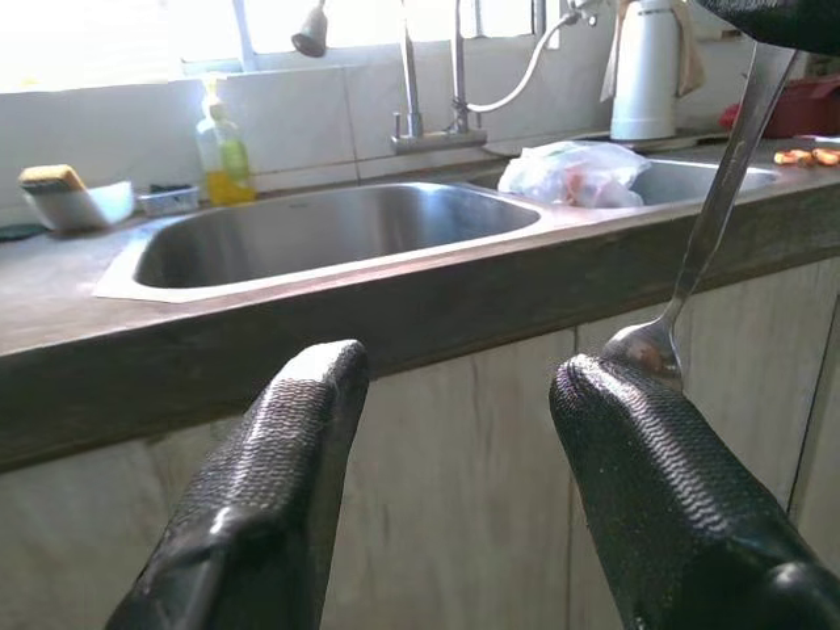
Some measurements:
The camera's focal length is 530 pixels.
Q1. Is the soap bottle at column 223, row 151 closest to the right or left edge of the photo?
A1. left

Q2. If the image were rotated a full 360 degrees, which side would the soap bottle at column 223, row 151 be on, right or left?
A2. left

